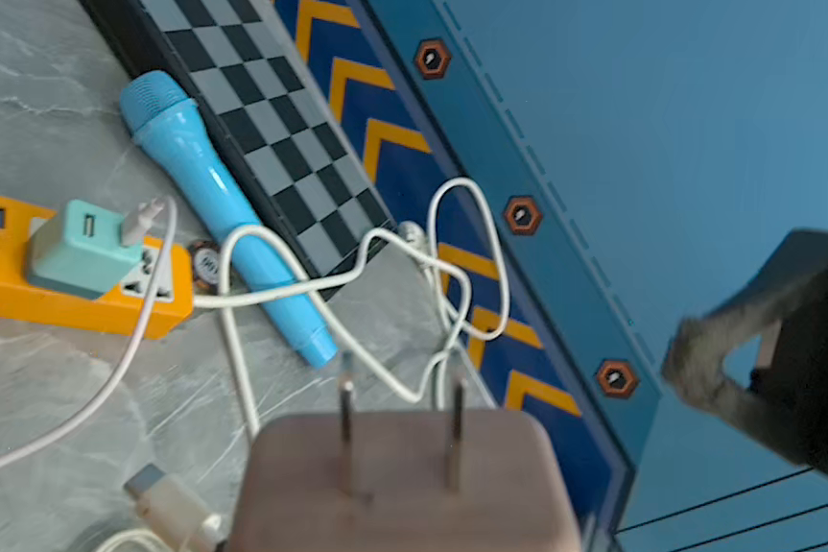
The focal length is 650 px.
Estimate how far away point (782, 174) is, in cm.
61.6
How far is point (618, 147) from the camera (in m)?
0.67
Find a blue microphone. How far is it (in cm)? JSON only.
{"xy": [162, 116], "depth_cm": 44.2}
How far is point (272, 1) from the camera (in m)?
0.82
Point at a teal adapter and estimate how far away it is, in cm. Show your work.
Pixel: (85, 248)
Edges: (29, 239), (141, 259)
Size in pixels = sqrt((141 - 29)^2 + (259 - 239)^2) = 114 px
Physical size ≈ 5.4 cm
Depth = focal length * physical size / size in pixels = 650 * 5.4 / 114 = 30.8 cm
